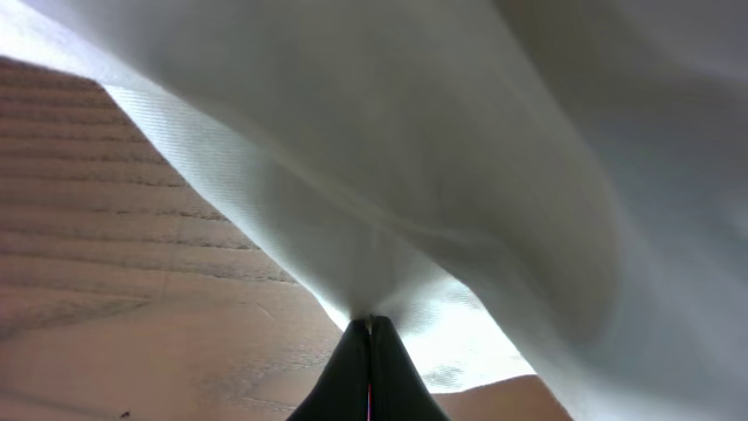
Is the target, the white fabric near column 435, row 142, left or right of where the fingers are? Right!
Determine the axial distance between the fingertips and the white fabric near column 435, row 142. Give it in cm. 0.8 cm more.
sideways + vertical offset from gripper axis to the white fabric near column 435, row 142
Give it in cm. Move 1.4 cm to the right and 5.0 cm up.
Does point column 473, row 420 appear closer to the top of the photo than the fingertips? No.
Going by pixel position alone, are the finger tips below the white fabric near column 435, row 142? Yes.
